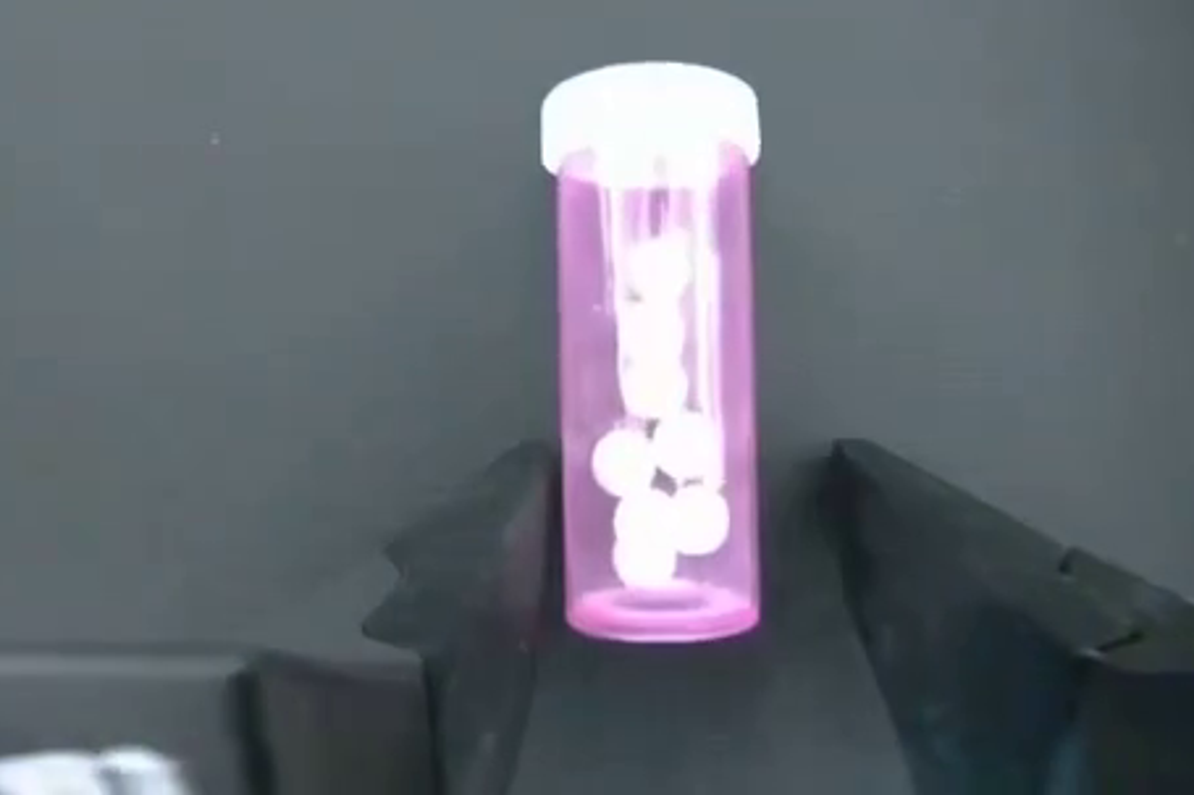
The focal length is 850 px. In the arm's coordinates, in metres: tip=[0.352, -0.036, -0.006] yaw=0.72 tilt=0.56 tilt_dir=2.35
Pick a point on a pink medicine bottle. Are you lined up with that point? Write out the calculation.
Pink medicine bottle: pixel (646, 124)
Where the gripper would land: (688, 470)
Error right in the picture ≈ -0.005 m
Error up in the picture ≈ 0.039 m
Picture right, in the arm's axes = (cos(yaw), sin(yaw)) = (cos(0.72), sin(0.72)) = (0.752, 0.659)
Picture up, in the arm's axes = (-sin(yaw), cos(yaw)) = (-0.659, 0.752)
Move = error right × picture right + error up × picture up = -0.005 × (0.752, 0.659) + 0.039 × (-0.659, 0.752) = (-0.029, 0.026) m
Goal = tip + move = (0.352, -0.036) + (-0.029, 0.026) = (0.323, -0.010) m
Distance to move = √((-0.029)² + 0.026²) = 0.039 m
Lined up (within 0.02 m)? 0.039 ≥ 0.02, so no
